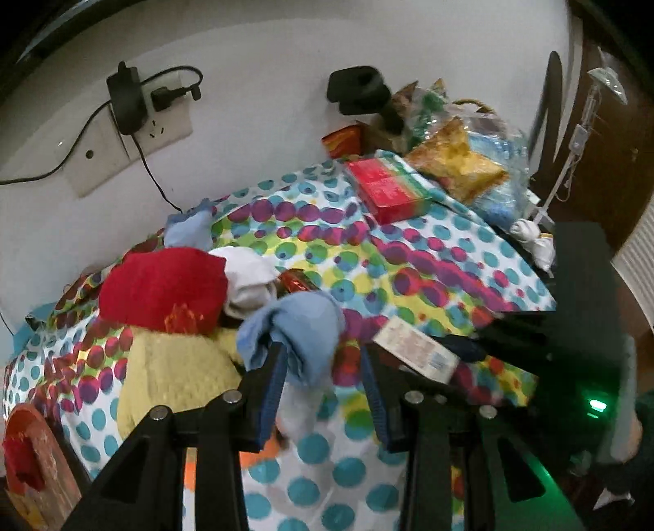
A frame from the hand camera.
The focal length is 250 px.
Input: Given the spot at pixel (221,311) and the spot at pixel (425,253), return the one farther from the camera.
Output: The spot at pixel (425,253) is farther.
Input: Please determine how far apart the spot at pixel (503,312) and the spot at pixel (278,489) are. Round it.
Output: Just about 21 cm.
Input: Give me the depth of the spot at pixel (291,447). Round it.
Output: The camera is 16 cm from the spot at pixel (291,447).
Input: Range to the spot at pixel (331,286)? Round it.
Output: 24 cm.
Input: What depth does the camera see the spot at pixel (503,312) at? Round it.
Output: Roughly 15 cm from the viewpoint.
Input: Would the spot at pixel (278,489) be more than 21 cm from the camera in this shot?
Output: no
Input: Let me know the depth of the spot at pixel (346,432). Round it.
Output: I'd estimate 16 cm.
